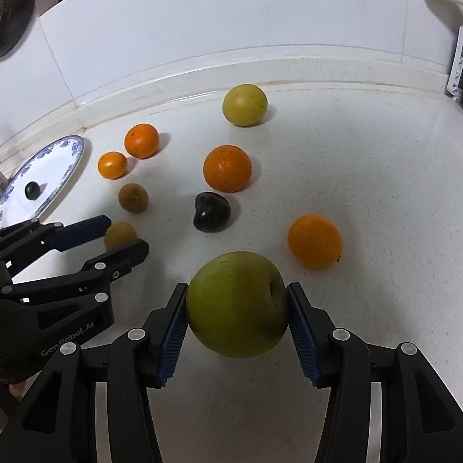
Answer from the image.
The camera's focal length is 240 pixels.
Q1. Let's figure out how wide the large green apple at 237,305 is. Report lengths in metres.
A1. 0.045 metres

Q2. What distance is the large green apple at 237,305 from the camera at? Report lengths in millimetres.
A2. 88 millimetres

